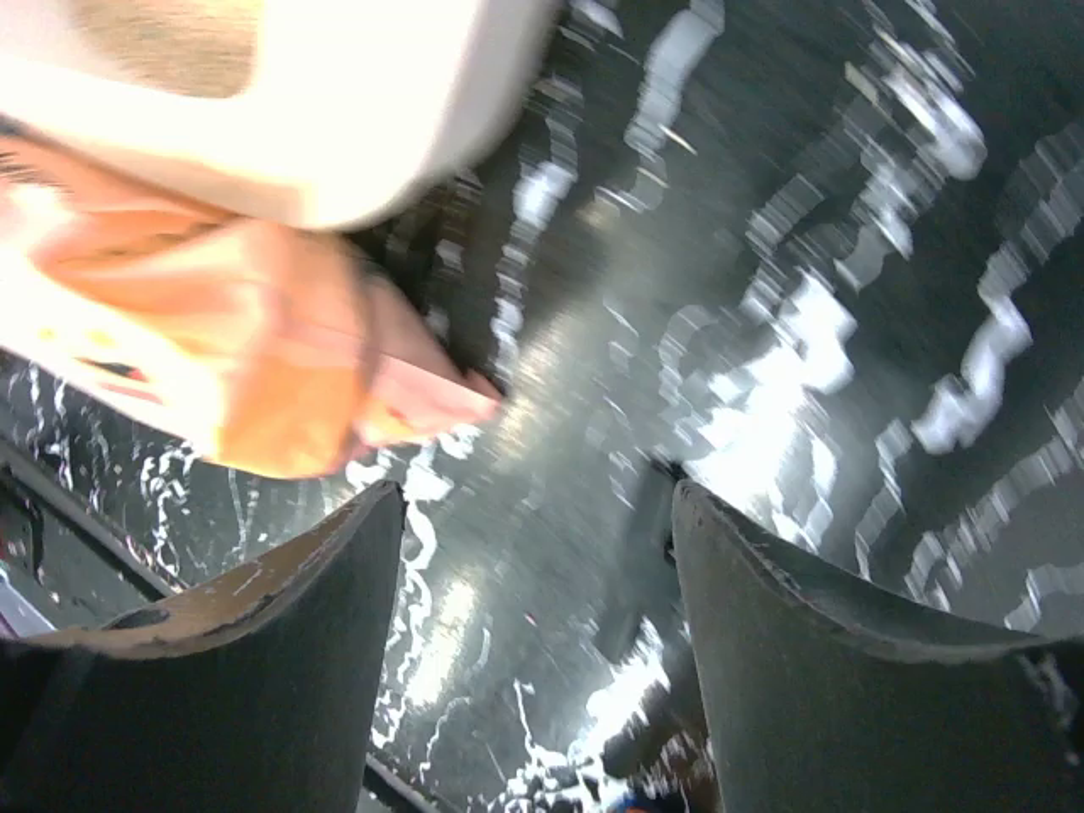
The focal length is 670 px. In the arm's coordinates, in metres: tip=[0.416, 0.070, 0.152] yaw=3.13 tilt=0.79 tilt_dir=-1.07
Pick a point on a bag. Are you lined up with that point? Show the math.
Bag: pixel (219, 337)
Going straight down, the gripper lands at: (695, 398)
Error right in the picture ≈ -0.145 m
Error up in the picture ≈ 0.028 m
Picture right, in the arm's axes = (cos(yaw), sin(yaw)) = (cos(3.13), sin(3.13)) = (-1.000, 0.012)
Picture up, in the arm's axes = (-sin(yaw), cos(yaw)) = (-0.012, -1.000)
Move = error right × picture right + error up × picture up = -0.145 × (-1.000, 0.012) + 0.028 × (-0.012, -1.000) = (0.145, -0.030) m
Target = tip + move = (0.416, 0.070) + (0.145, -0.030) = (0.561, 0.040) m
Distance to move = √(0.145² + (-0.030)²) = 0.148 m
Lined up (within 0.02 m)? 0.148 ≥ 0.02, so no
